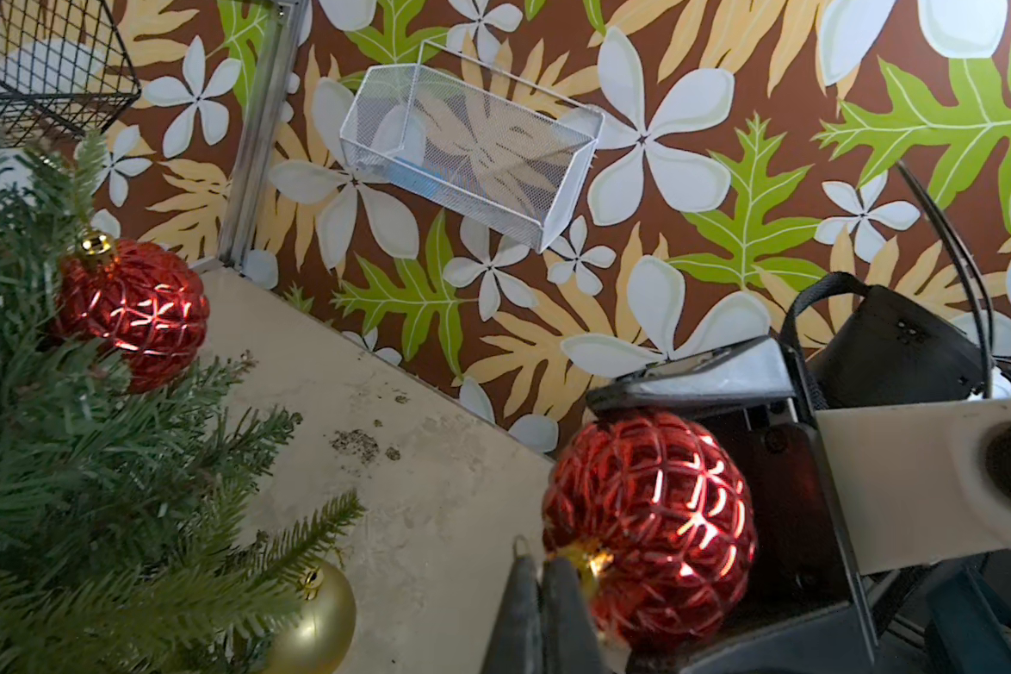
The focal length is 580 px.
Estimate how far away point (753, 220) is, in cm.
69.3
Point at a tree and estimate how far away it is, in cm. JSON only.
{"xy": [1, 610], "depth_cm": 18.3}
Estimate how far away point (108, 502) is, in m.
0.210
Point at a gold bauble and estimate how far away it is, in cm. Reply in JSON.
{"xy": [311, 646], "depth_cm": 27.6}
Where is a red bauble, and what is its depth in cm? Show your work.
Position in the image: (649, 496)
Edges: (594, 566), (738, 470)
Apparent span = sqrt((738 - 594)^2 + (566 - 470)^2) = 173 px
Real span: about 4.2 cm
Depth = focal length * real span / apparent span = 580 * 4.2 / 173 = 14.1 cm
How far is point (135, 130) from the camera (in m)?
0.663
